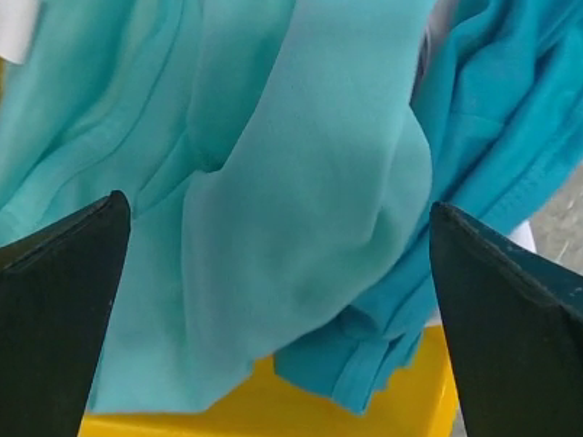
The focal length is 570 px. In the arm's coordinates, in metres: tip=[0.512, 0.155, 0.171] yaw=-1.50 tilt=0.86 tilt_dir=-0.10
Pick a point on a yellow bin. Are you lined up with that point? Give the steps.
Yellow bin: pixel (274, 424)
Going straight down, the gripper lands at: (265, 201)
Offset right in the image: about 0.015 m
Offset up in the image: about -0.113 m
Image right, in the arm's axes = (cos(yaw), sin(yaw)) = (cos(-1.50), sin(-1.50)) = (0.071, -0.997)
Image up, in the arm's axes = (-sin(yaw), cos(yaw)) = (0.997, 0.071)
Move = offset right * image right + offset up * image up = 0.015 * (0.071, -0.997) + (-0.113) * (0.997, 0.071) = (-0.112, -0.023) m
Goal = tip + move = (0.512, 0.155) + (-0.112, -0.023) = (0.400, 0.132) m
Distance to move = sqrt((-0.112)^2 + (-0.023)^2) = 0.114 m
Lined up (within 0.02 m)? 0.114 >= 0.02, so no
